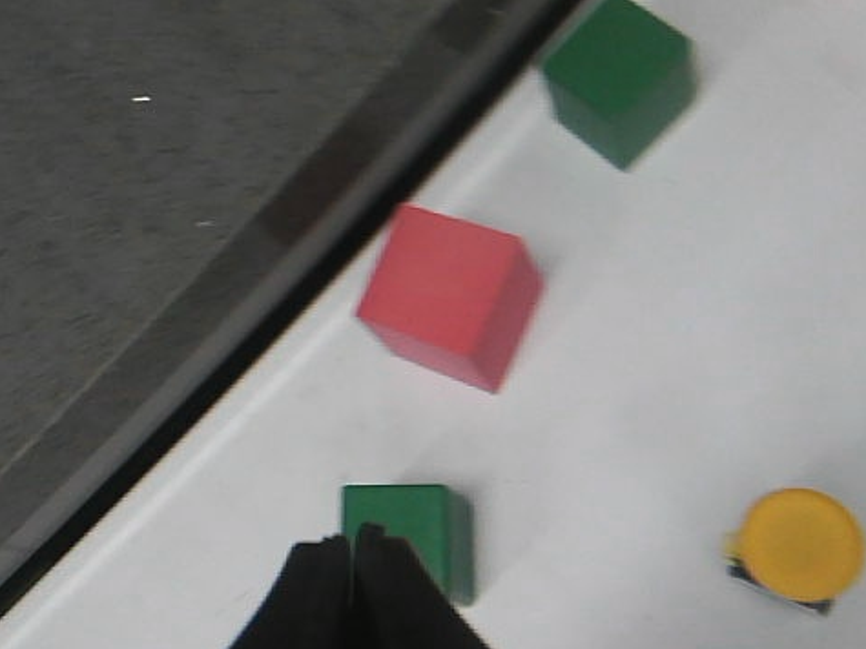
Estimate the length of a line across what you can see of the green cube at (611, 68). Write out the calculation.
True span: about 6.3 cm
Opposite edges: (573, 31), (669, 124)
Span in the image = sqrt((669 - 573)^2 + (124 - 31)^2) = 134 px
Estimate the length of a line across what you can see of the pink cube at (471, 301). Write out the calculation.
True span: about 7.6 cm
Opposite edges: (378, 264), (525, 323)
Span in the image = sqrt((525 - 378)^2 + (323 - 264)^2) = 158 px
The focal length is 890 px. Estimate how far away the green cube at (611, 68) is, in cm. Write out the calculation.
Distance from the camera = focal length * true span / span in the image = 890 * 6.3 / 134 = 41.8 cm
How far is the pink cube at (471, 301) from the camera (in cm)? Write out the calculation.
Distance from the camera = focal length * true span / span in the image = 890 * 7.6 / 158 = 42.8 cm
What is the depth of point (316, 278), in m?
0.493
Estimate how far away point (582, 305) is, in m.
0.434
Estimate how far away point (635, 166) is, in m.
0.442
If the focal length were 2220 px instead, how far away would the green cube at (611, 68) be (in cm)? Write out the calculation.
Distance from the camera = focal length * true span / span in the image = 2220 * 6.3 / 134 = 104.4 cm
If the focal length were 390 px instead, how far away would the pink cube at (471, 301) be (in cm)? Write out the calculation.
Distance from the camera = focal length * true span / span in the image = 390 * 7.6 / 158 = 18.8 cm
